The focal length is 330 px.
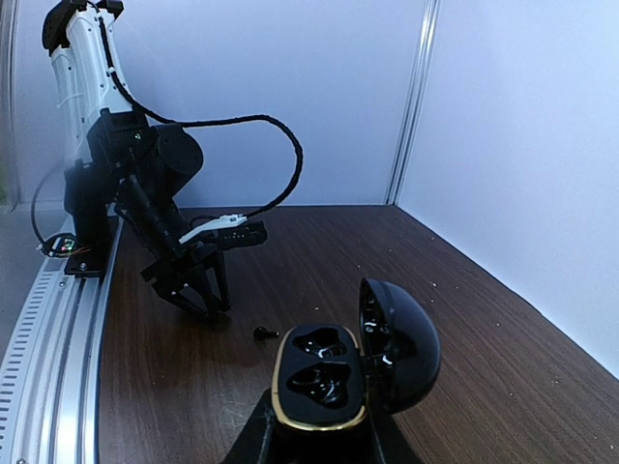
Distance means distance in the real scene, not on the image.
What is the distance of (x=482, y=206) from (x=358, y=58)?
0.463m

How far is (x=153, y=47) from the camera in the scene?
54.2 centimetres

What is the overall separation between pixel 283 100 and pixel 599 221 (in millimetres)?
699

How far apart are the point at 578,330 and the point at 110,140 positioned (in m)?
0.792

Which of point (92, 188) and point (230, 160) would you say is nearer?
point (92, 188)

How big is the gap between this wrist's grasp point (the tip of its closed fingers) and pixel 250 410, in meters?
0.239

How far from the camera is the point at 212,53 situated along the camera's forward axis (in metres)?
0.598

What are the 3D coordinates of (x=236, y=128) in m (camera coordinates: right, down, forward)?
(-0.173, -0.227, 0.695)

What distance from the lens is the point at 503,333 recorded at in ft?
1.475

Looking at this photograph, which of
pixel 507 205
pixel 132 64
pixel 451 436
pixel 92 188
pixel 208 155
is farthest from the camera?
pixel 208 155

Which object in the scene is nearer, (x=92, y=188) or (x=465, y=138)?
(x=92, y=188)

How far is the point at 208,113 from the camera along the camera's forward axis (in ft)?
2.147

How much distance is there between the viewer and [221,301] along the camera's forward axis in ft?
1.318

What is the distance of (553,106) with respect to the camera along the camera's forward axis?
489mm

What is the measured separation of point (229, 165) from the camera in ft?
2.384

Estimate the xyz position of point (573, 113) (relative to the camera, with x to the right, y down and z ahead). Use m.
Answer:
(0.485, -0.218, 0.454)

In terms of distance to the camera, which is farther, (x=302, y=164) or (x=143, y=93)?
(x=302, y=164)

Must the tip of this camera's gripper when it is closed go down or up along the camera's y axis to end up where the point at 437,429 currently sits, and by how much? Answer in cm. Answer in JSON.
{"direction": "down", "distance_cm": 15.8}

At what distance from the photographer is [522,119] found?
0.560m

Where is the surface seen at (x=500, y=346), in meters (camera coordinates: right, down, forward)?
(0.282, 0.176, 0.420)

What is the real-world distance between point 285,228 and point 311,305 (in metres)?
0.243

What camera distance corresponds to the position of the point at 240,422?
0.889 ft

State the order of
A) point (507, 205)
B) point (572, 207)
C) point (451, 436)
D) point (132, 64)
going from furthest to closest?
point (507, 205) > point (132, 64) > point (572, 207) > point (451, 436)

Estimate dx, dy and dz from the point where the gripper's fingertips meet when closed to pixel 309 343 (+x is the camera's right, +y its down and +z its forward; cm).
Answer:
(-0.3, -2.1, 0.1)

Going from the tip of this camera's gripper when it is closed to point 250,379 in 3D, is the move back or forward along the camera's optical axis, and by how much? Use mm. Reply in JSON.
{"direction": "forward", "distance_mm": 230}

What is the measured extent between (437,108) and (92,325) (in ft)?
2.845

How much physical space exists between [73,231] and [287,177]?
1.658 ft
